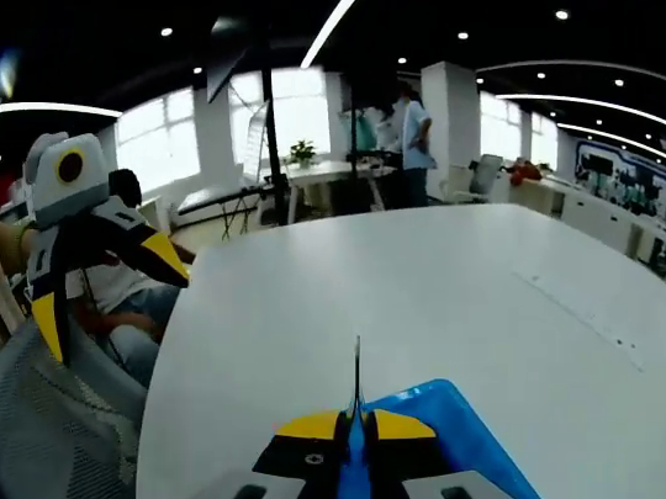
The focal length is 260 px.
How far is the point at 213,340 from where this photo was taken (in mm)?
286

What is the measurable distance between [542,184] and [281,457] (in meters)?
2.955

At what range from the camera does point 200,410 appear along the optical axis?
189 mm

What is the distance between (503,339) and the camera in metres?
0.241

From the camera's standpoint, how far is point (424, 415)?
15.5 centimetres

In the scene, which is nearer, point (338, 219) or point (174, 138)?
point (338, 219)

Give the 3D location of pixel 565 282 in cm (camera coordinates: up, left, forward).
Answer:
(-4.3, -42.0, 33.1)

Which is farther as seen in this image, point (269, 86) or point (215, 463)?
point (269, 86)

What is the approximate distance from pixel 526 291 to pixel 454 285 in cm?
12.4

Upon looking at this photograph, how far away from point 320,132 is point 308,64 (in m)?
1.209

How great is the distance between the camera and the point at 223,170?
3.781 meters

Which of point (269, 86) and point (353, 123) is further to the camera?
point (353, 123)

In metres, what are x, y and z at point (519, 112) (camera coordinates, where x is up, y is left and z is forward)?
(3.144, -3.845, 3.961)

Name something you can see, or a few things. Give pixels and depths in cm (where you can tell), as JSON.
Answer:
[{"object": "container", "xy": [460, 444], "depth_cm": 12.2}, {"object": "tweezers", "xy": [358, 381]}]

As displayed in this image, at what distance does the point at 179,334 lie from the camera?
29.8 centimetres

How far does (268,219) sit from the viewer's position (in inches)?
80.34

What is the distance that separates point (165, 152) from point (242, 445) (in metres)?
4.538

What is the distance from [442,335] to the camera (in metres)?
0.264
